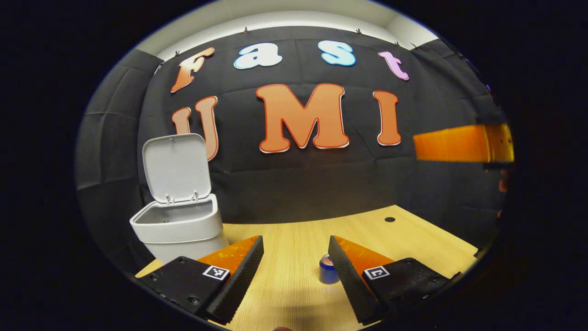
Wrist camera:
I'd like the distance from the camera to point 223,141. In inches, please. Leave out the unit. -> 23.5
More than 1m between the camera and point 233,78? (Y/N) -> N
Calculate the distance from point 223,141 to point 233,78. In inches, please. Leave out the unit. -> 14.4
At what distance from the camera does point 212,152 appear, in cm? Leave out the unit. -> 60.1
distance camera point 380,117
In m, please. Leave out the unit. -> 0.571
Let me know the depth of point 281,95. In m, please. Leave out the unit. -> 0.547
